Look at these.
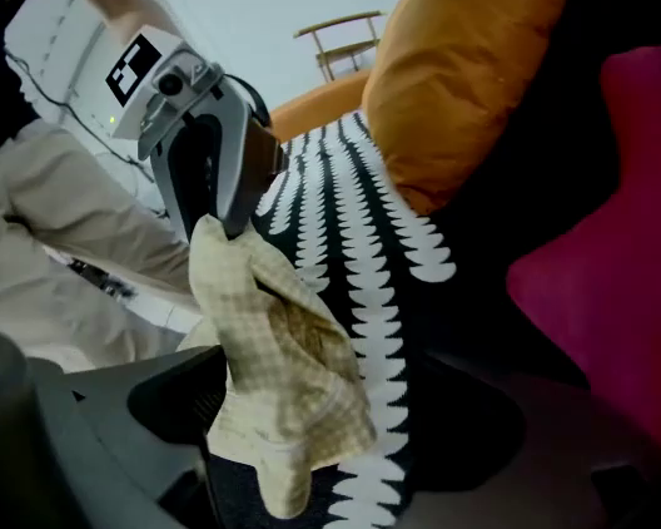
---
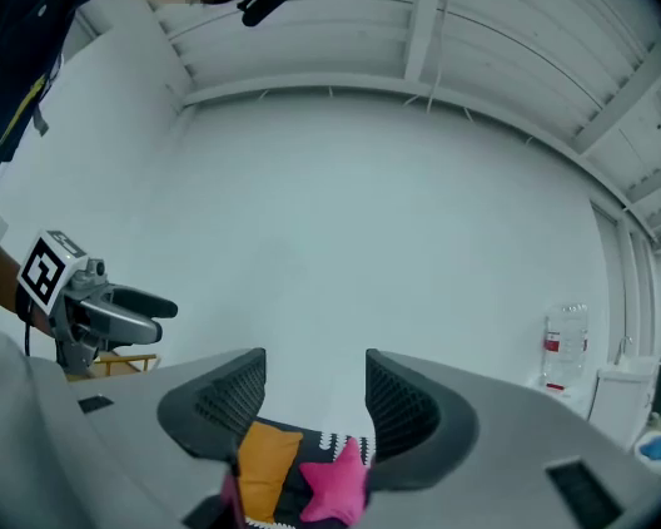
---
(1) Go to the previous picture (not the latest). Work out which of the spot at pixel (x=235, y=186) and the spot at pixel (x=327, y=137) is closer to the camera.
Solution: the spot at pixel (x=235, y=186)
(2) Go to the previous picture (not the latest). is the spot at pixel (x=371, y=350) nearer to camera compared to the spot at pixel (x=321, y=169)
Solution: yes
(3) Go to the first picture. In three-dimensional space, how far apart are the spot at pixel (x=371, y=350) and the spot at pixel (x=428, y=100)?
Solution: about 0.272m
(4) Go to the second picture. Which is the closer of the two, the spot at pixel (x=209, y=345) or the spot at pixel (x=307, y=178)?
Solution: the spot at pixel (x=209, y=345)
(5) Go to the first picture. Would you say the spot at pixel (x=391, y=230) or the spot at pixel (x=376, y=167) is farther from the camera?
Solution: the spot at pixel (x=376, y=167)
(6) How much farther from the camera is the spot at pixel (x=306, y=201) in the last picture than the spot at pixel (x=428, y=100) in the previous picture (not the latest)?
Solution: 0.889m
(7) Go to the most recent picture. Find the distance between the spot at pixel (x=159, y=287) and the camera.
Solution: about 0.930m
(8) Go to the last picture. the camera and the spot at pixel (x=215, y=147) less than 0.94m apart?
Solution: no
